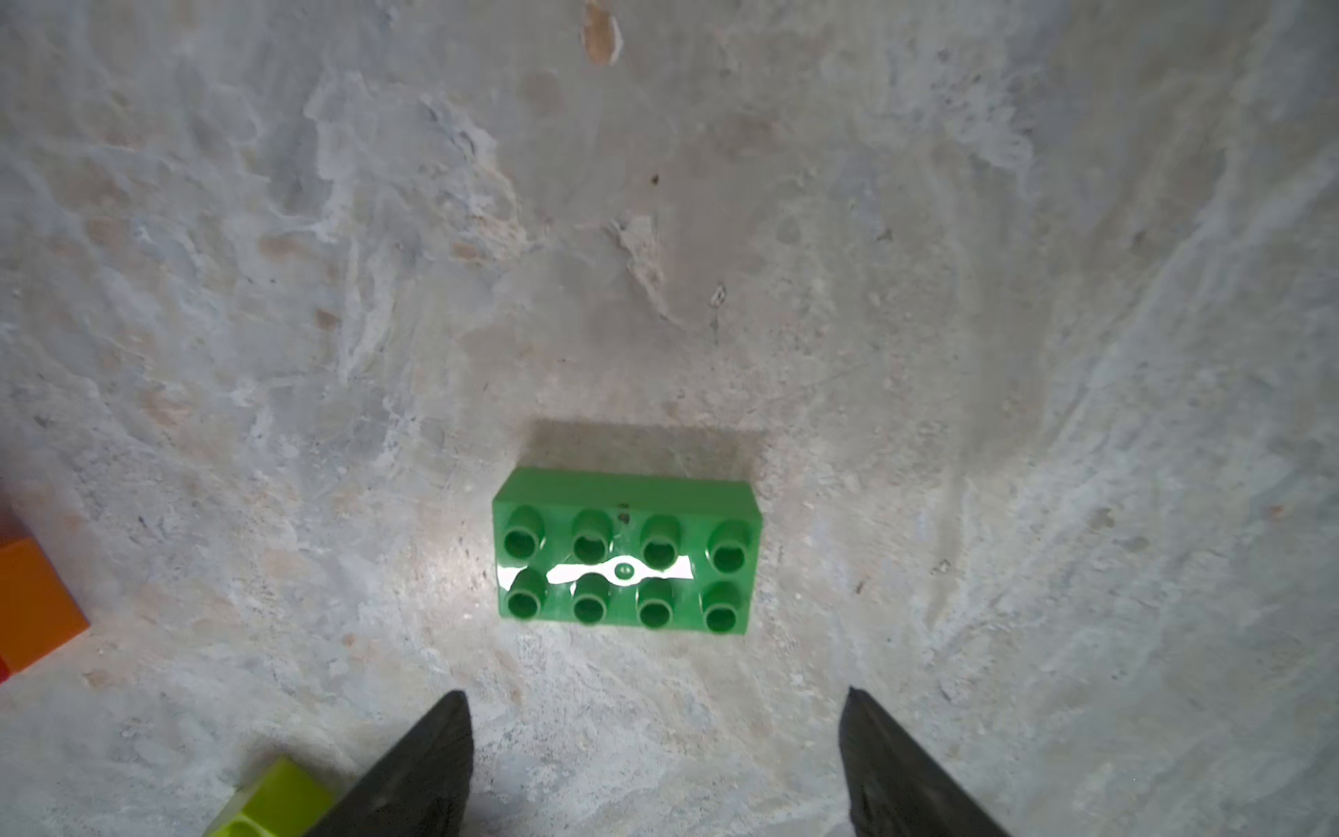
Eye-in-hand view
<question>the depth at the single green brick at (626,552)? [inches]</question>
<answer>around 4.5 in</answer>
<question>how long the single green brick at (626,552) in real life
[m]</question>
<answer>around 0.063 m</answer>
